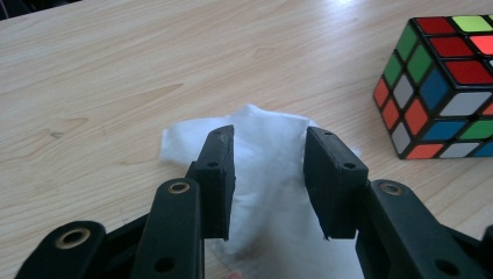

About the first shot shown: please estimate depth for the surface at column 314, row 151 approximately 9.4cm
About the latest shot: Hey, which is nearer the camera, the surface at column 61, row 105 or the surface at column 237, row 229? the surface at column 237, row 229
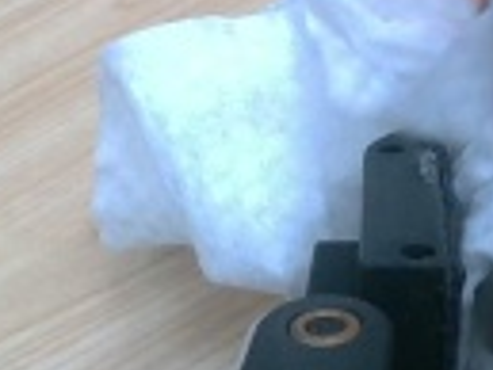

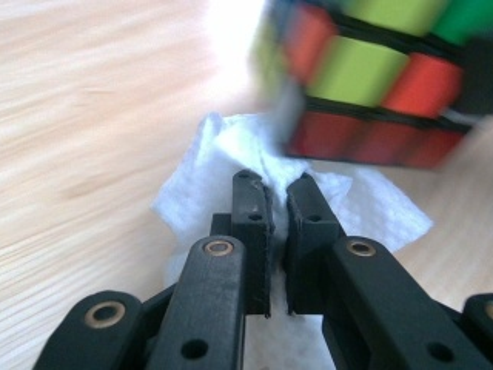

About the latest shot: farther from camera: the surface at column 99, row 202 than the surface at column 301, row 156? yep
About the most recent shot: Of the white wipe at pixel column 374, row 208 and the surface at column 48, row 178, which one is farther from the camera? the surface at column 48, row 178
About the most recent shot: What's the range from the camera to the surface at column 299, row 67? approximately 8.9cm
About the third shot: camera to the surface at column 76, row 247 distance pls approximately 13.4cm
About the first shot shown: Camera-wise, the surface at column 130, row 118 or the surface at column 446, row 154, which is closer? the surface at column 446, row 154
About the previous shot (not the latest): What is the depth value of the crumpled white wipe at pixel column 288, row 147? approximately 10.6cm
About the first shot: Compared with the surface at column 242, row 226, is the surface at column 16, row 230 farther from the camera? yep
